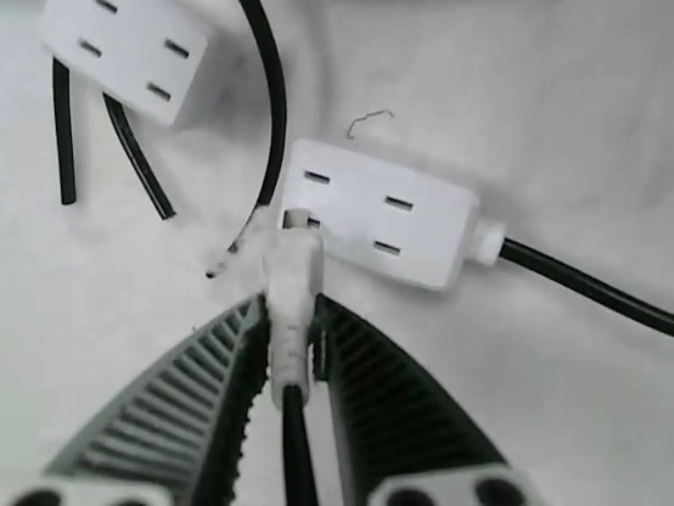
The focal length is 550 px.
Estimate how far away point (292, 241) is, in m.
0.13
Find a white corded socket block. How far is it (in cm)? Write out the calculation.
Location: (409, 225)
Opposite edges: (285, 185), (498, 255)
Span in pixels = √((498 - 285)² + (255 - 185)²) = 224 px
Physical span ≈ 5.8 cm
Depth = focal length × physical span / span in pixels = 550 × 5.8 / 224 = 14.2 cm
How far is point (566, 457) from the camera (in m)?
0.16
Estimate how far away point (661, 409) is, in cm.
14.4
